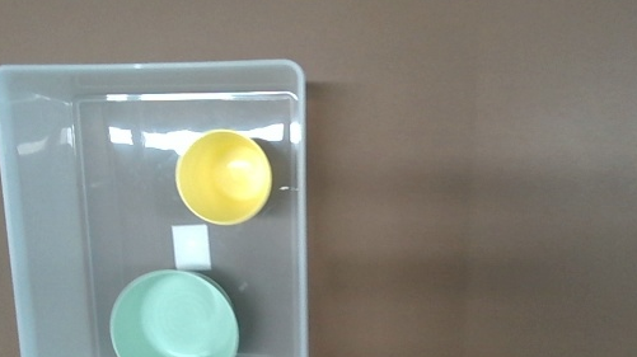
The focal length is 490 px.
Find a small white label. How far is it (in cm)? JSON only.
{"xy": [191, 248], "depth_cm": 49.7}
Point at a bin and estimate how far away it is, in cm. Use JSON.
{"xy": [38, 239], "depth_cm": 43.6}
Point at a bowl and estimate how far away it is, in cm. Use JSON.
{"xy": [174, 330], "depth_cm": 50.9}
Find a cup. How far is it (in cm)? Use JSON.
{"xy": [225, 177], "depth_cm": 47.3}
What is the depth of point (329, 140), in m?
0.477
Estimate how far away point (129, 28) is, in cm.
46.5
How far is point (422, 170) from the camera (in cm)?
47.8
